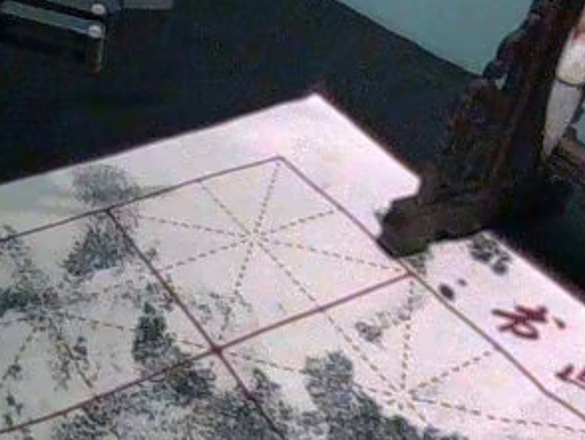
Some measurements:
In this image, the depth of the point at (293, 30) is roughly 52.4 centimetres.
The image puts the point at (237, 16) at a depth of 53.4 centimetres.
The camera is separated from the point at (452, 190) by 34.9 centimetres.
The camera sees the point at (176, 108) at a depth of 43.2 centimetres.
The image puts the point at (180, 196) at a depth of 37.0 centimetres.
